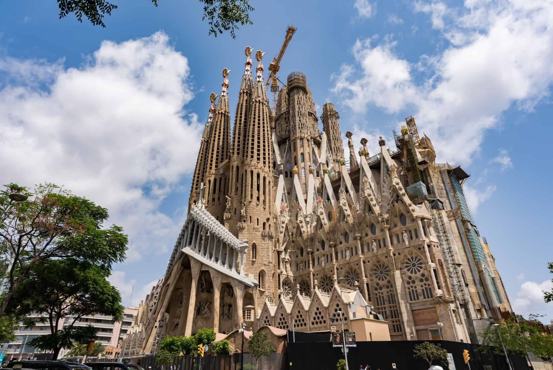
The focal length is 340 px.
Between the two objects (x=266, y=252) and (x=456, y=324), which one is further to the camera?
(x=266, y=252)

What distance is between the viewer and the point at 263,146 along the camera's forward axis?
141 feet

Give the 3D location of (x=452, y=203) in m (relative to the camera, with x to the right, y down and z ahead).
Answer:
(20.34, 2.09, 38.72)

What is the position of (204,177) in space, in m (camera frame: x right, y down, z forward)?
(-10.14, -1.01, 47.00)

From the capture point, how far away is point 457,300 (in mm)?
27172

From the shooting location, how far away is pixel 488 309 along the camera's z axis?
32188mm

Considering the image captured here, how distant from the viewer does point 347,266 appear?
3381 centimetres

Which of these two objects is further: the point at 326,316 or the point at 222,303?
the point at 222,303

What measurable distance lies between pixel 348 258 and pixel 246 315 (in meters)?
11.5

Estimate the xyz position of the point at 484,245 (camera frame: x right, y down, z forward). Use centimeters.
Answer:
(2413, 705, 3894)

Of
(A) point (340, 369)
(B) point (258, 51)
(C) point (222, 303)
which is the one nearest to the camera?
(A) point (340, 369)

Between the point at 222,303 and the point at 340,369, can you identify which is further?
the point at 222,303

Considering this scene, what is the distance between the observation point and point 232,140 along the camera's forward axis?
4681 centimetres

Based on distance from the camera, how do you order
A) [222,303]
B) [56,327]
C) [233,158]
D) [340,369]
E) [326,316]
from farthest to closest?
[233,158] > [222,303] > [326,316] > [56,327] > [340,369]

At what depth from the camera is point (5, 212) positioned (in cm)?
1770

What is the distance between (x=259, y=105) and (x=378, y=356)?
1381 inches

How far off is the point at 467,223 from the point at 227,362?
98.8 ft

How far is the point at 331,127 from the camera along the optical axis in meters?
63.9

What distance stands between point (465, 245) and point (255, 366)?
26.5m

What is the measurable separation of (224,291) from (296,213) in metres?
13.0

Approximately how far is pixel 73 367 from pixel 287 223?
3145cm

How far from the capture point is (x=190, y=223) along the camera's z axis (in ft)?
126

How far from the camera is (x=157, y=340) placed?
1388 inches
